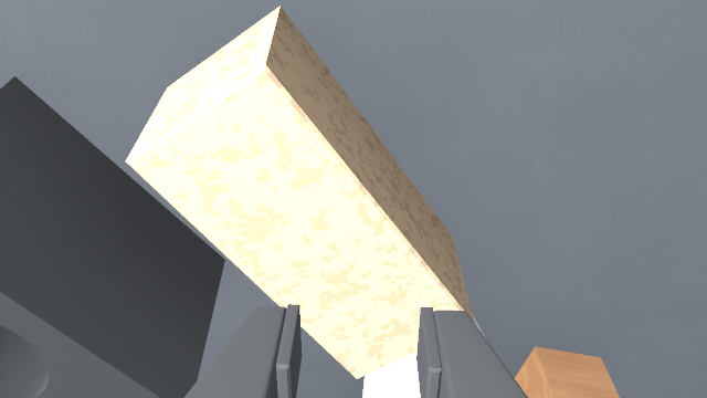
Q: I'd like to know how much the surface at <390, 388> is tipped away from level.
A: roughly 86°
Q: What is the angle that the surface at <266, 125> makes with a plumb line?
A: roughly 90°
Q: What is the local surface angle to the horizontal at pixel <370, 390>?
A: roughly 84°
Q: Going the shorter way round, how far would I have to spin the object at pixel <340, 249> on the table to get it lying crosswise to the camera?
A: roughly 56°
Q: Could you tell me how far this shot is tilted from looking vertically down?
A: roughly 35°
